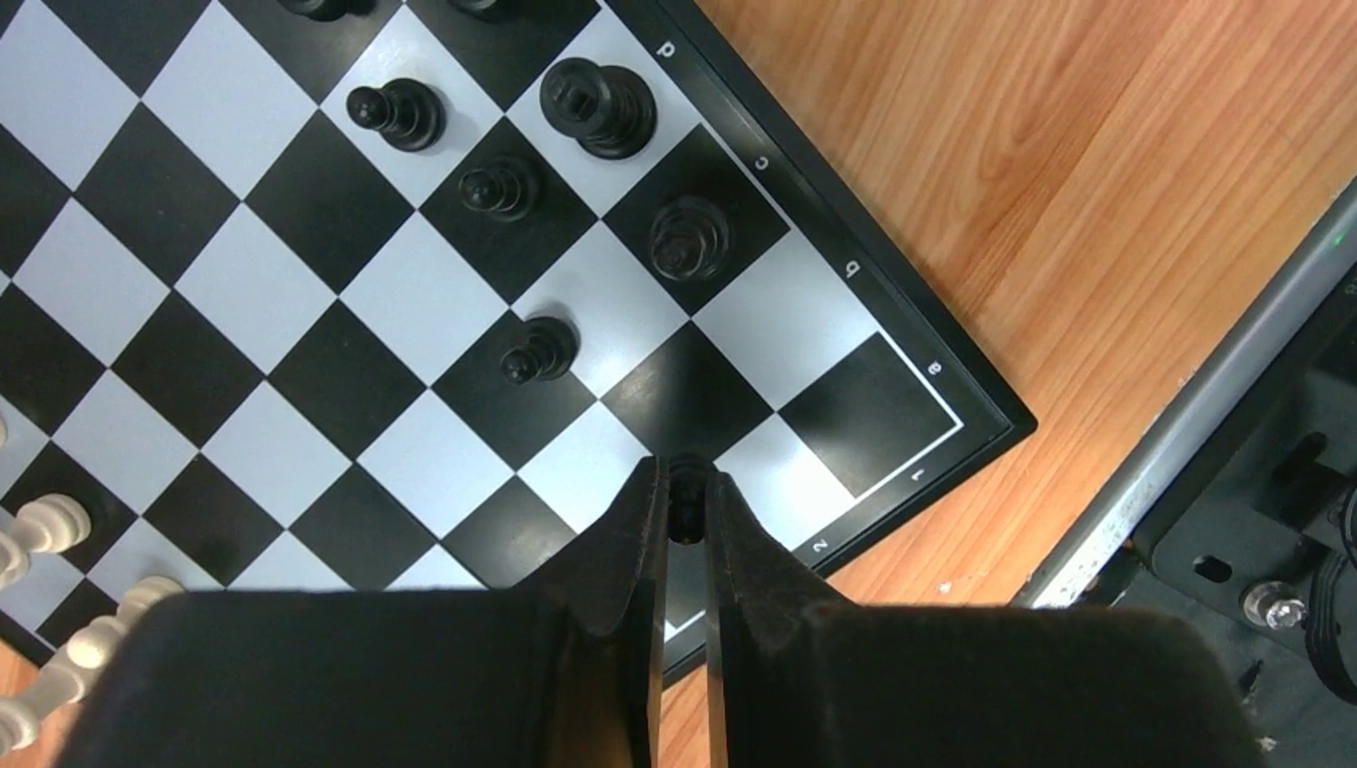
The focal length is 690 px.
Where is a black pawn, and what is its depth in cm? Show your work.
Pixel: (397, 111)
Endpoints: (360, 87), (440, 134)
Size in the image = √((440 - 360)² + (134 - 87)²) = 93 px
True size ≈ 2.1 cm
Depth = focal length · true size / size in the image = 690 · 2.1 / 93 = 15.6 cm
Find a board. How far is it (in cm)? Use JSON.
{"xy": [266, 300], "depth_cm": 17.5}
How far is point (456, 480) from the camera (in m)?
0.19
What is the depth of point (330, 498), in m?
0.19
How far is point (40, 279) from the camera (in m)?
0.18
